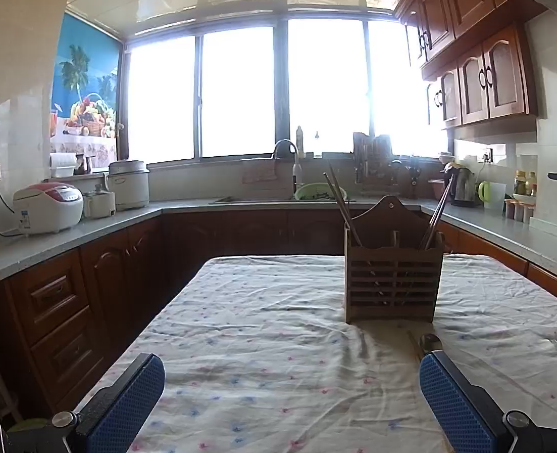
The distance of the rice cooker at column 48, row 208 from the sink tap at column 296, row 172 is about 1.48 meters.
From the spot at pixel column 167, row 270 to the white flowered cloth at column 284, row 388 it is 1.59 meters.
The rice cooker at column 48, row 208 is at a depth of 1.03 meters.
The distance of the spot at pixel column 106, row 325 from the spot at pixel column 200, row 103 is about 1.83 meters.
